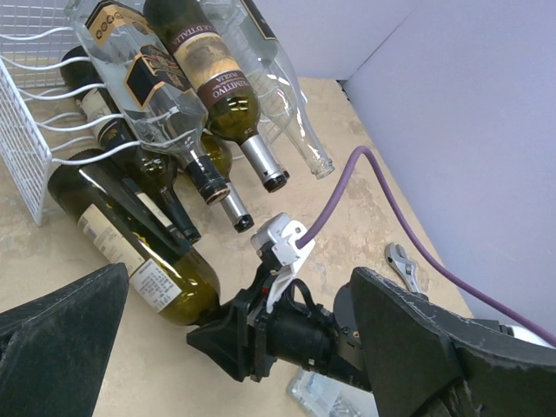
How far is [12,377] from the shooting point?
0.07 m

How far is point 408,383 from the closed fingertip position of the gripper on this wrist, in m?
0.07

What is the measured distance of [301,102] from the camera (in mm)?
525

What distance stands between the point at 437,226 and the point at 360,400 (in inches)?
18.94

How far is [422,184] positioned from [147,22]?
27.35 inches

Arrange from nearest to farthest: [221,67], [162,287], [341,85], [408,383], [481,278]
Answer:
1. [408,383]
2. [162,287]
3. [221,67]
4. [481,278]
5. [341,85]

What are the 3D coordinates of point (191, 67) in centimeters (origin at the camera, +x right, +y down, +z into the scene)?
(-10.4, -16.9, 44.2)

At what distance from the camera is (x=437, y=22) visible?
2.682 ft

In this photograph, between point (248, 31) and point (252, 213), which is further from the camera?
point (252, 213)

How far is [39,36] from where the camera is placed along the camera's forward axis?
1.300 feet

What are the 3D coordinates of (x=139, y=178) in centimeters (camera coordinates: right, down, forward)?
(-16.9, -3.6, 44.6)

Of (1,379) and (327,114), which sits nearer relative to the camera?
(1,379)

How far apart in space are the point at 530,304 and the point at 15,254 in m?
0.88

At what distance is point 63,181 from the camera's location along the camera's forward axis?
37.5 cm

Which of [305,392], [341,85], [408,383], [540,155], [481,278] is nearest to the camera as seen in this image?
[408,383]

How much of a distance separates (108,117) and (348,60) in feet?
2.22

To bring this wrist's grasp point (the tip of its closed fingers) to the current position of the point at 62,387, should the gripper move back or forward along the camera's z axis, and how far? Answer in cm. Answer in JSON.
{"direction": "back", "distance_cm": 5.5}

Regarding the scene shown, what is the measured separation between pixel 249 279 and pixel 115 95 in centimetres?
29.5

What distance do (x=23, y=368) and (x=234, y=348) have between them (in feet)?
0.99

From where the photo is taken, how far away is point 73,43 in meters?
0.45

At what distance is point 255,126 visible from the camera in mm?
461

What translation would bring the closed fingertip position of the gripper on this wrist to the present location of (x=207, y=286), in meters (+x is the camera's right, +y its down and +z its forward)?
(-0.058, 0.056, 0.239)

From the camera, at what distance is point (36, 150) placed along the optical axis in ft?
1.06

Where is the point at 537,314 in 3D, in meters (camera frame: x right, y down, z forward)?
(0.506, 0.206, 0.756)

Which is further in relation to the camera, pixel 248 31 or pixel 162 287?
pixel 248 31

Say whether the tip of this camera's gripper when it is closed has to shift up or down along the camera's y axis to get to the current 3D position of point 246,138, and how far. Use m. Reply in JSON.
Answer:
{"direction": "up", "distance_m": 0.110}

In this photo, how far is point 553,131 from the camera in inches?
27.45
